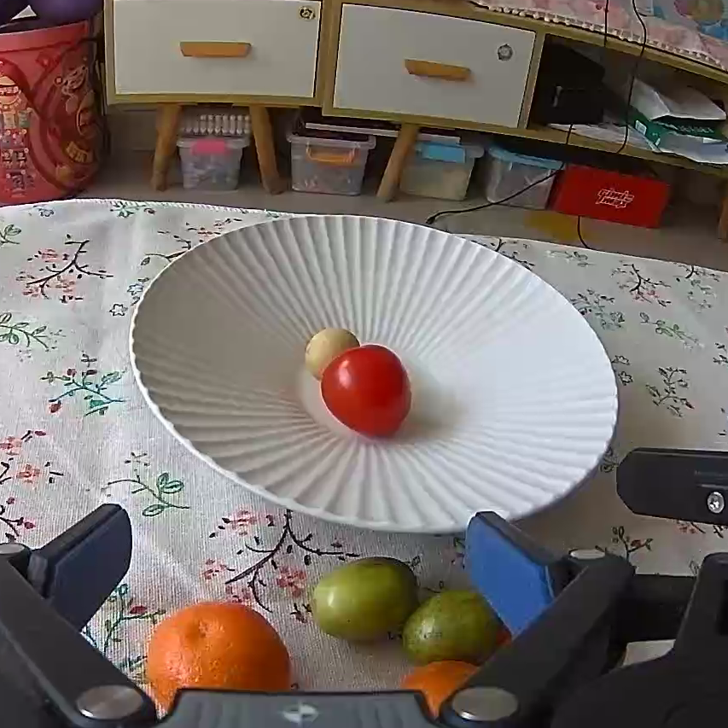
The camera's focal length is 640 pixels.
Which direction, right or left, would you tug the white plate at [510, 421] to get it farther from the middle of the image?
right

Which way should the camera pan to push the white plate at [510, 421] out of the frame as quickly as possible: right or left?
left

